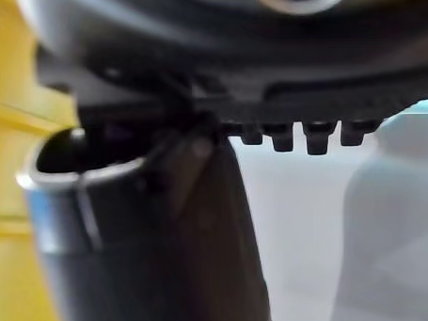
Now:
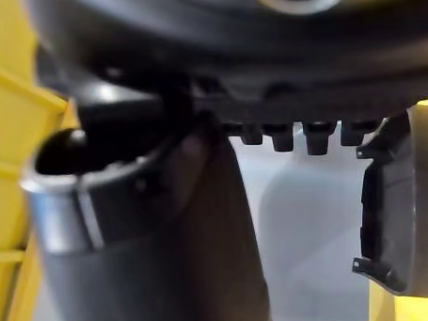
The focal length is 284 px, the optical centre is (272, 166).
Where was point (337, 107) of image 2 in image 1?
on the gripper
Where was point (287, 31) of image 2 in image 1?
on the gripper
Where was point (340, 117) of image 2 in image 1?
on the gripper
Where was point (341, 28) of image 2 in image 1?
on the gripper
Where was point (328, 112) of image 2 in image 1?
on the gripper
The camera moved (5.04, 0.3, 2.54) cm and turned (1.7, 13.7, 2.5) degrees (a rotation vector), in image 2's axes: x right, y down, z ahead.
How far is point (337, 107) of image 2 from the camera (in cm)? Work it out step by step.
Same point in image 1: it moves with the camera, so can't triangulate
Depth ≈ 7.2 cm
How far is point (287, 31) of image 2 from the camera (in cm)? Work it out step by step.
Same point in image 1: it moves with the camera, so can't triangulate
Depth ≈ 5.5 cm
